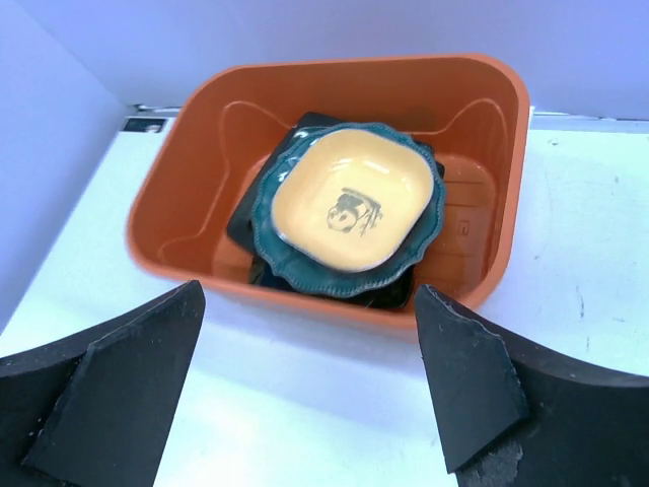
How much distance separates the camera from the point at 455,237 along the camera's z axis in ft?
1.50

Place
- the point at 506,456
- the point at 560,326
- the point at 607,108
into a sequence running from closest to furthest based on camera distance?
the point at 506,456 → the point at 560,326 → the point at 607,108

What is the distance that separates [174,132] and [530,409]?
479 millimetres

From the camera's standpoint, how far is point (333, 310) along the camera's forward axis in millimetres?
311

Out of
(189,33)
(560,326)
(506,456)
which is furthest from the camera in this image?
(189,33)

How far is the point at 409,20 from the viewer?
0.47m

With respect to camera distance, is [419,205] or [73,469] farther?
[419,205]

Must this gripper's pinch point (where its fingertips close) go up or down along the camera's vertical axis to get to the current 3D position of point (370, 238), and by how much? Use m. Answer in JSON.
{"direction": "up", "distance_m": 0.027}

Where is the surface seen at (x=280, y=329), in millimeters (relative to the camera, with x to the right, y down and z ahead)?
(-56, 100, 502)

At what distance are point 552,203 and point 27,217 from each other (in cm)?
83.5

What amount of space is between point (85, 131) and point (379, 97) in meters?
0.62

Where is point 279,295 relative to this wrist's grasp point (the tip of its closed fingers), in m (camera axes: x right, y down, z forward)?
(-0.031, 0.022, 0.180)

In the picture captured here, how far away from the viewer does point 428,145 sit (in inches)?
16.95

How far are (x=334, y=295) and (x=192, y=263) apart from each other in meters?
0.21

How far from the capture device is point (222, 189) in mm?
548

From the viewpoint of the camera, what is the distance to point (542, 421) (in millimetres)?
68

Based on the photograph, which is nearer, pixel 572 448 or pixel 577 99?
pixel 572 448

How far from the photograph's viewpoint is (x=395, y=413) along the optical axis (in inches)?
16.51

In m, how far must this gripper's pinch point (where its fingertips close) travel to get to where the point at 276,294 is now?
0.19

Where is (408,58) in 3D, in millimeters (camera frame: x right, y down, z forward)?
(84, -192, 397)

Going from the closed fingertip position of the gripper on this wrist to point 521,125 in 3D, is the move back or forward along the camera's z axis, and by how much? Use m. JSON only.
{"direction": "forward", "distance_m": 0.176}

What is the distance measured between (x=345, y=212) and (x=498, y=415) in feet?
1.12

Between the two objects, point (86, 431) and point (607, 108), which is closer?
point (86, 431)

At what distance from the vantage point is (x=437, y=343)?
12.5cm

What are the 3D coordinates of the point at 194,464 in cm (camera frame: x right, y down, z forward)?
(-15.4, 25.3, 46.4)

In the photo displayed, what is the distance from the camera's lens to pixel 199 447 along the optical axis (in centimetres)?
47.0

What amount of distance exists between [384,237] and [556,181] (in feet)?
0.82
